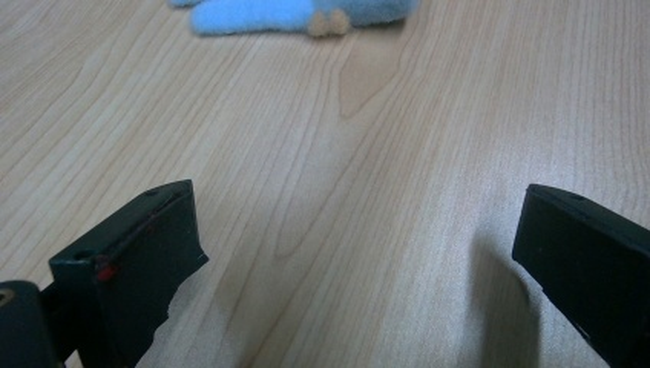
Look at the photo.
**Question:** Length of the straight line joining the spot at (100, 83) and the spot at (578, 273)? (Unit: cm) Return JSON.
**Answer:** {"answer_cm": 18.8}

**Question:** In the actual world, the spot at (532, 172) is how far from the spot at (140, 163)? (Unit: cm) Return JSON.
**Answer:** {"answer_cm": 14.3}

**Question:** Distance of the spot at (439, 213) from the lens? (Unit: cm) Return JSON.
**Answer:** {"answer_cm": 10.9}

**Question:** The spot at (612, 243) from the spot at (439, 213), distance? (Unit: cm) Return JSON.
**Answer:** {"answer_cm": 5.0}

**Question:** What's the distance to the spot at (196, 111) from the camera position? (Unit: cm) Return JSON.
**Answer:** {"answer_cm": 13.8}

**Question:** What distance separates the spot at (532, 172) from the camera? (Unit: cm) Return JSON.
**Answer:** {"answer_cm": 11.2}

